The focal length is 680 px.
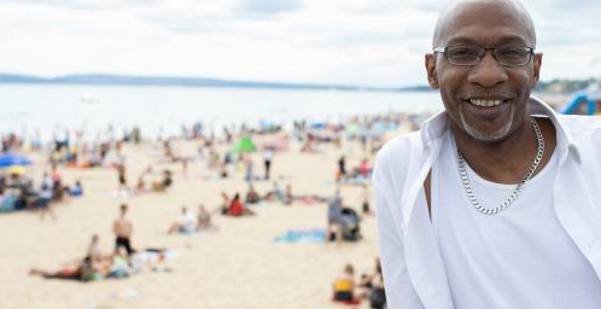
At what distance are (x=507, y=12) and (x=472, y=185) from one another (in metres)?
0.36

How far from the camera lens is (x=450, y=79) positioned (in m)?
1.38

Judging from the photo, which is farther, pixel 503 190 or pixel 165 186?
pixel 165 186

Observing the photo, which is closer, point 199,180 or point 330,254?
point 330,254

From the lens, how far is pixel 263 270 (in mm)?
11967

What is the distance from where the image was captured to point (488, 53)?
1.36 meters

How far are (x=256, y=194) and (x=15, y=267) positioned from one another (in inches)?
318

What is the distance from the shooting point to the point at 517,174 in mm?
1358

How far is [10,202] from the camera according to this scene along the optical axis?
18633mm

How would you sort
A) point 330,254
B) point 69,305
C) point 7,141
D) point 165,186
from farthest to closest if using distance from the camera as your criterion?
1. point 7,141
2. point 165,186
3. point 330,254
4. point 69,305

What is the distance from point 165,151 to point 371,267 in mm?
22638

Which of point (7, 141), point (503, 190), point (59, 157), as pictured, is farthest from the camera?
point (7, 141)

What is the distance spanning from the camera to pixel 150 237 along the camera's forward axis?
15435 mm

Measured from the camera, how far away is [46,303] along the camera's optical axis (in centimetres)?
1030

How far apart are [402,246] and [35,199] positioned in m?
18.5

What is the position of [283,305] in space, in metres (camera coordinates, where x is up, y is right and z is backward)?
(-2.20, -0.25, -9.87)

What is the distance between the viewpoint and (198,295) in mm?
10610

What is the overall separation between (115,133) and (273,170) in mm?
47628

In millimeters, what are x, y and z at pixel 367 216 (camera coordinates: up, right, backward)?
(-1570, 1694, -17102)

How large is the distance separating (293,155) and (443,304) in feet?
111

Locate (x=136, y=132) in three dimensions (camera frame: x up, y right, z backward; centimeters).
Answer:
(140, -1035, -4398)

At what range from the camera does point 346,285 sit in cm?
976

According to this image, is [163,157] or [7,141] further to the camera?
[7,141]
